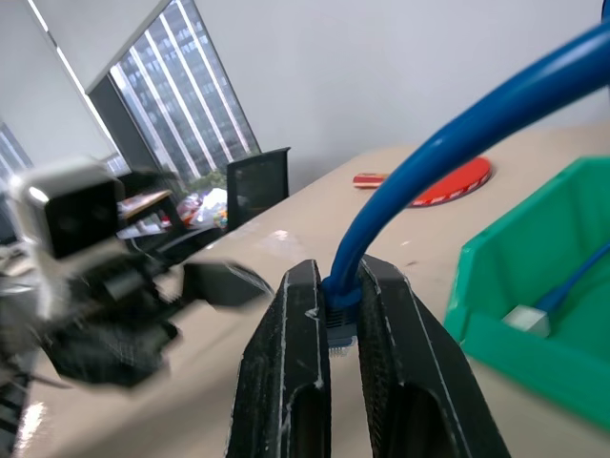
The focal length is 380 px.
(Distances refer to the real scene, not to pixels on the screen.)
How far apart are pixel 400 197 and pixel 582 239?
0.283 metres

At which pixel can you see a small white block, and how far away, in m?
[527, 318], 0.231 m

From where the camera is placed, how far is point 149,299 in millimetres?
209

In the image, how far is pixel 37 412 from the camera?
16.76 inches

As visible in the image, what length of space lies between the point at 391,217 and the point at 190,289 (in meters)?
0.179

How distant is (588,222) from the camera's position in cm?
27.3

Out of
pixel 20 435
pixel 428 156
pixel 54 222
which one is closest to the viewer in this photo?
pixel 428 156

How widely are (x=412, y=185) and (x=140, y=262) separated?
18.7 centimetres

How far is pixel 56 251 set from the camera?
18.6 centimetres

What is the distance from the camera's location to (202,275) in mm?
217

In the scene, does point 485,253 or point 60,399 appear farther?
point 60,399

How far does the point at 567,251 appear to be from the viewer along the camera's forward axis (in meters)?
0.265

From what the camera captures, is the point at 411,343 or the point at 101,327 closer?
the point at 411,343

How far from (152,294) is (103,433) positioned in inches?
8.64

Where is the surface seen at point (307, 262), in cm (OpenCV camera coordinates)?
(0.2, 0.8, 9.2)

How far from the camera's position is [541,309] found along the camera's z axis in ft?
0.784

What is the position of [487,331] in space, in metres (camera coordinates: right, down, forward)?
(0.109, 0.059, 0.218)

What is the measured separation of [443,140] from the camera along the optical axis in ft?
0.181
